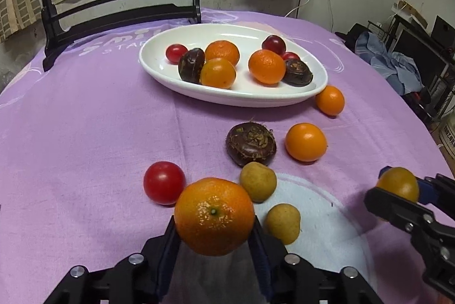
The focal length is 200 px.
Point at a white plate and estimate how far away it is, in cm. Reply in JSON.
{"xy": [286, 95], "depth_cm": 16.5}
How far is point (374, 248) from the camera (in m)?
0.12
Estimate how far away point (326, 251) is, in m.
0.13
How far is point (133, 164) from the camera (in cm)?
15.6
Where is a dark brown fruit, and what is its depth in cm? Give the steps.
Pixel: (249, 141)
Edge pixels: (226, 145), (275, 142)
Size in pixels = √((275 - 226)² + (145 - 142)²) = 49 px
Actual size ≈ 4.0 cm
Depth = focal length × actual size / size in pixels = 200 × 4.0 / 49 = 16.3 cm
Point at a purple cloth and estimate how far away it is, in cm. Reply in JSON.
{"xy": [64, 147], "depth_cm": 16.1}
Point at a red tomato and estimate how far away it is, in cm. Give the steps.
Pixel: (164, 180)
Edge pixels: (152, 200), (174, 164)
Size in pixels = √((174 - 152)² + (200 - 164)²) = 42 px
Actual size ≈ 2.8 cm
Depth = focal length × actual size / size in pixels = 200 × 2.8 / 42 = 13.3 cm
